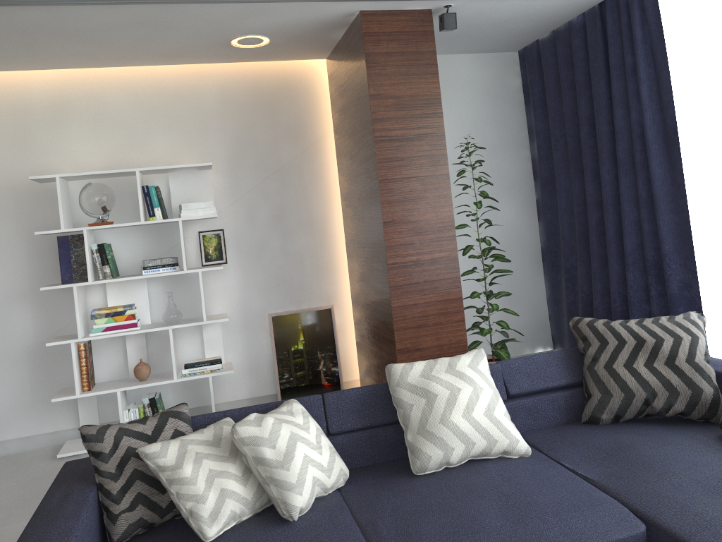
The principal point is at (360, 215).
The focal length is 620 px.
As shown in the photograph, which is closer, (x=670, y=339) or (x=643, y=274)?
(x=670, y=339)

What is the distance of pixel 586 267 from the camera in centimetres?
452

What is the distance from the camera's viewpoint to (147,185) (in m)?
4.26

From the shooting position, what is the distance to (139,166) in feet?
14.6

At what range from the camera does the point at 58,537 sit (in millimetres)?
1774

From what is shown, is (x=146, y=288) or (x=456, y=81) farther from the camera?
(x=456, y=81)

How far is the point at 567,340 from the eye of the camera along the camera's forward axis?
15.9 ft

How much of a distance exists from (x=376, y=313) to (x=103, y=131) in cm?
231

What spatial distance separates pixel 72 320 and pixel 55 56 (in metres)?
1.77

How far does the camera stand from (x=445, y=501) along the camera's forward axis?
2.14 meters

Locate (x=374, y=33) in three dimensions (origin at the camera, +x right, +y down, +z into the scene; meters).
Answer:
(0.08, -1.08, 3.71)

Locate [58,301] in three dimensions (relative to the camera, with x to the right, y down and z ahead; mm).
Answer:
(-2084, 595, 4296)

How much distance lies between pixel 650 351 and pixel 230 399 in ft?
9.77

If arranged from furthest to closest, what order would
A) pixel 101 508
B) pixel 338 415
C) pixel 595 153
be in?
pixel 595 153 → pixel 338 415 → pixel 101 508

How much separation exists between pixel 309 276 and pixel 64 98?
2151 millimetres

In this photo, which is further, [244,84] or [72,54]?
[244,84]

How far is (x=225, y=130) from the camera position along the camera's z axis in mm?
4616

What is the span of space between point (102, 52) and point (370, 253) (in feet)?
7.02

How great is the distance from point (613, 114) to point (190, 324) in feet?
10.2

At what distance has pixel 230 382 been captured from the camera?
15.0 ft

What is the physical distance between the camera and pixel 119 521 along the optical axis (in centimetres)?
209

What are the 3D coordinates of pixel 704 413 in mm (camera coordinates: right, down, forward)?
(1429, 827, 2595)

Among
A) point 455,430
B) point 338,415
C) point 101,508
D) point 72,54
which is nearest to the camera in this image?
point 101,508
